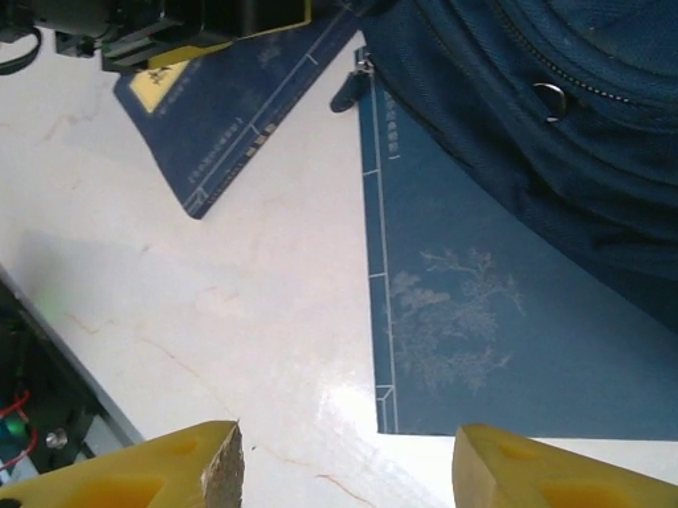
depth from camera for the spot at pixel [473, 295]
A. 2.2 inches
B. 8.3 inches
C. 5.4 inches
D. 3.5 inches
B.
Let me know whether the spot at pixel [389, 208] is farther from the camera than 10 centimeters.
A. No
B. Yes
B.
